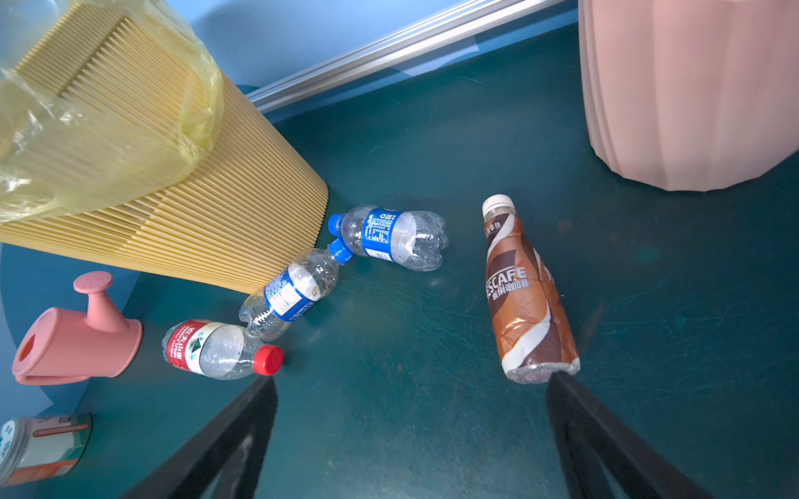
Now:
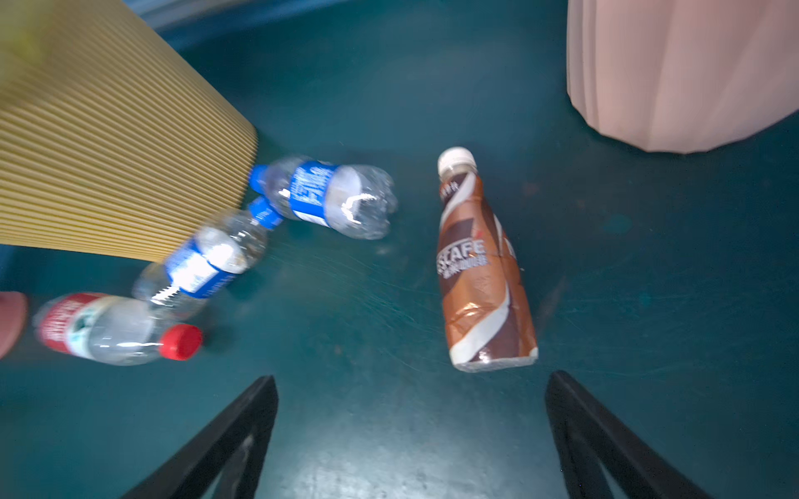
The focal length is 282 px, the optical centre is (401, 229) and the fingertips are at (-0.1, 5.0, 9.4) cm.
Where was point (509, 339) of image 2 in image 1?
[552, 347]
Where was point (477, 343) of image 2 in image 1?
[525, 351]
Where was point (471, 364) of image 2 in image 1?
[520, 369]
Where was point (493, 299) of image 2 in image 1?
[536, 314]
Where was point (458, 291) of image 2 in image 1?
[506, 309]
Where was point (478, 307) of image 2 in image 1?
[523, 321]
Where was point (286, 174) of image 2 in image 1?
[358, 220]
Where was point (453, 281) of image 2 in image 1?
[501, 301]
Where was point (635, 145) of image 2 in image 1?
[656, 186]
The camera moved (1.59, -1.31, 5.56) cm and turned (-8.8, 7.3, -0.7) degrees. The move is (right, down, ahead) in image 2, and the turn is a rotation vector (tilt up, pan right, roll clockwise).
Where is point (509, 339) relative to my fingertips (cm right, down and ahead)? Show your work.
In image 1: (552, 347)
Lens distortion: small
Corrected for the turn = (552, 347) rotated by (8.8, -7.3, 0.7) degrees = (502, 295)
Shift in y = 295 - 339 = -44 px
Pixels from centre = 295 - 229 = 66 px
Depth = (focal length * move down - pixels from centre * move ahead) / shift = (282 * (-1.31) - 66 * 5.56) / (-44) = (-369.42 - 366.96) / (-44) = -736.38 / (-44) = 16.7 cm
Right of the camera ≈ 6.4 cm
Down from the camera ≈ 6.1 cm
Offset = (right, down, depth) - fingertips = (6.4, 6.1, 16.7) - (-0.1, 5.0, 9.4) = (6.5, 1.1, 7.3) cm
Between the fingers? no
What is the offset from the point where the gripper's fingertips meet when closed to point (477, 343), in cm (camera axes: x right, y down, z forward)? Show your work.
In image 1: (525, 351)
Lens distortion: small
Corrected for the turn = (525, 351) rotated by (8.8, -7.3, 0.7) degrees = (478, 299)
Shift in y = 299 - 343 = -44 px
Pixels from centre = 299 - 229 = 70 px
Depth = (focal length * move down - pixels from centre * move ahead) / shift = (282 * (-1.31) - 70 * 5.56) / (-44) = (-369.42 - 389.2) / (-44) = -758.62 / (-44) = 17.2 cm
Right of the camera ≈ 4.7 cm
Down from the camera ≈ 6.6 cm
Offset = (right, down, depth) - fingertips = (4.7, 6.6, 17.2) - (-0.1, 5.0, 9.4) = (4.8, 1.6, 7.8) cm
Between the fingers? no
